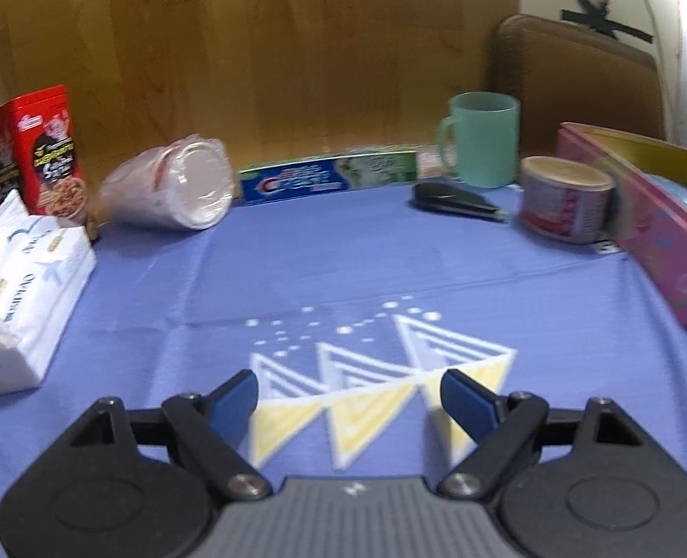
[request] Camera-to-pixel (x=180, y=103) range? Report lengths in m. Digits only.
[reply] 0.397
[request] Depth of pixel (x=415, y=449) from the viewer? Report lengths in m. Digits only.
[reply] 0.139
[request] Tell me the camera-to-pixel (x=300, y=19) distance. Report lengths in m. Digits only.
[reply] 0.357
